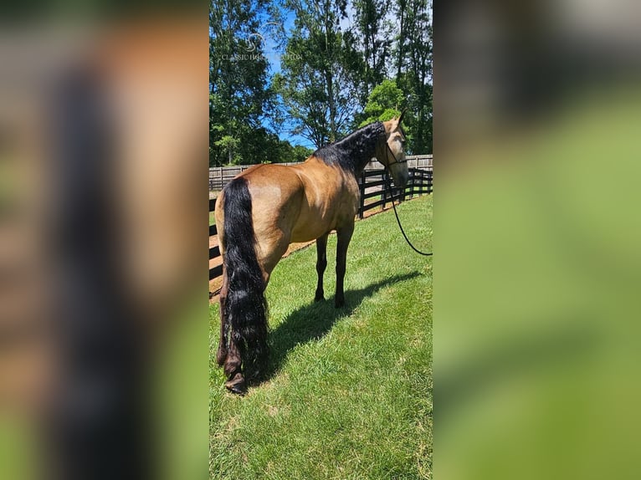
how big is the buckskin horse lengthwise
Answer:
240 cm.
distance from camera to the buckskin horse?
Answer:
317 cm.
